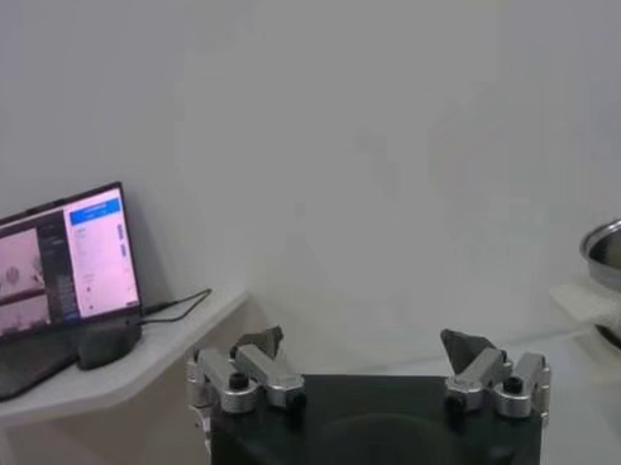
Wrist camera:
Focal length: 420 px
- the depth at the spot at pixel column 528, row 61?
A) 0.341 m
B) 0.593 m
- B
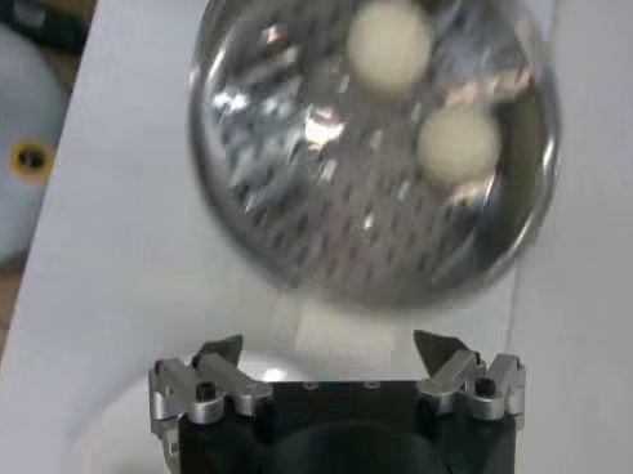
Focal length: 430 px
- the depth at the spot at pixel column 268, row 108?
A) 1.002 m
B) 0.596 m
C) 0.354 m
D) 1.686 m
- C
